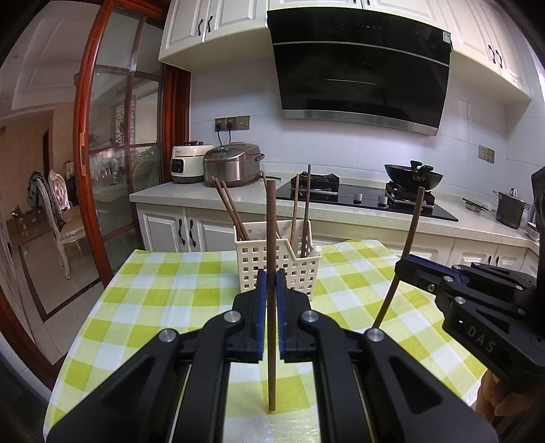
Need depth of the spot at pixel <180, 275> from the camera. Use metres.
approx. 0.466 metres
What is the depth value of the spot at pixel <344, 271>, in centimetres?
approx. 50.0 centimetres
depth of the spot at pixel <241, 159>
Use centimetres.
approx. 95.1 centimetres
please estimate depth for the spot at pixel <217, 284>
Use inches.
approx. 17.5 inches
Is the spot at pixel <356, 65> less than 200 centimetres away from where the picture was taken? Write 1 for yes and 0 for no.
1
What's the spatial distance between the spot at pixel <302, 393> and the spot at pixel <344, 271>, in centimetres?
approx. 33.9 centimetres
